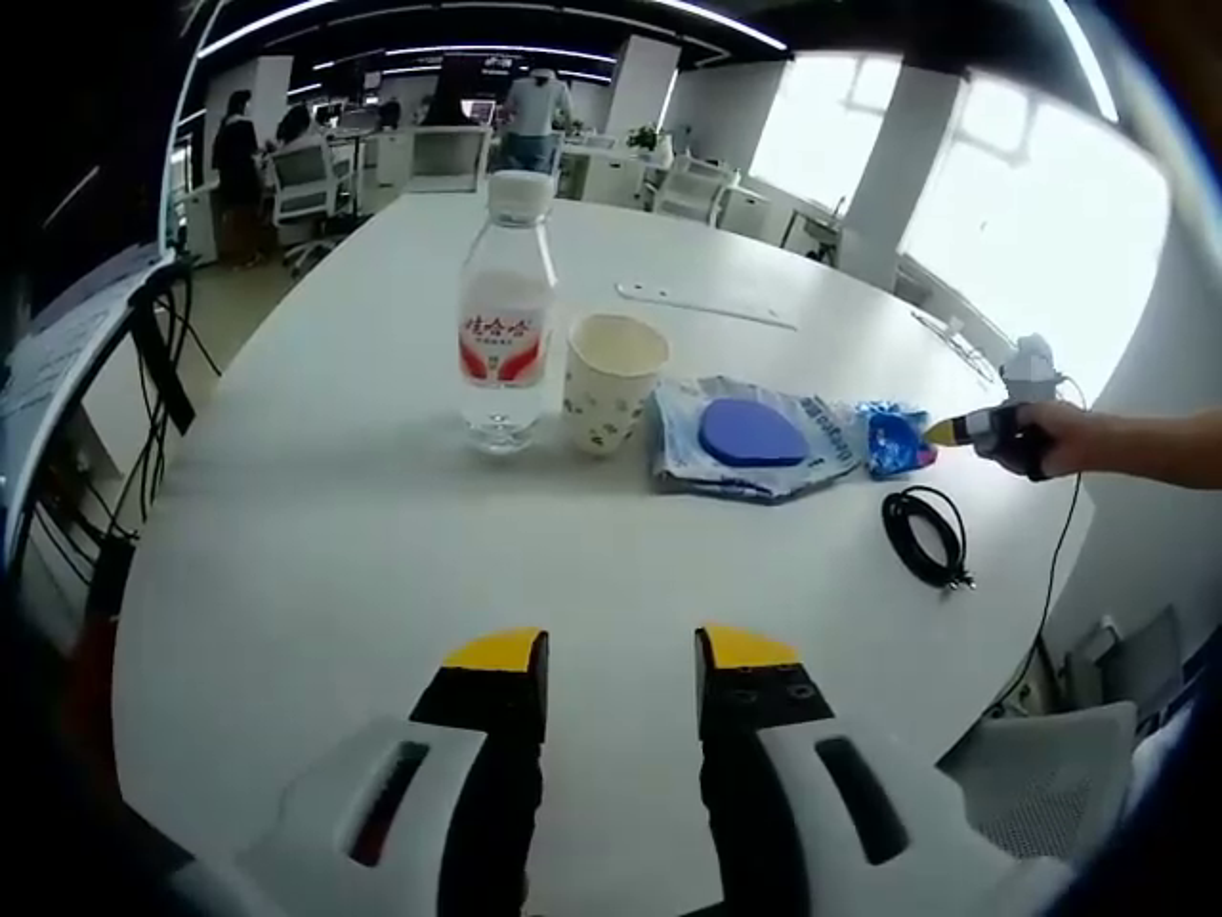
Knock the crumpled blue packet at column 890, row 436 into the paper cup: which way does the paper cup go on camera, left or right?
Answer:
left
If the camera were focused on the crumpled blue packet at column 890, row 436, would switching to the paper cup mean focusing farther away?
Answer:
no
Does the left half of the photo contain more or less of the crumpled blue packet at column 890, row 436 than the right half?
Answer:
less
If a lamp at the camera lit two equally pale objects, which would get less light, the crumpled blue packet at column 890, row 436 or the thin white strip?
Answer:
the thin white strip
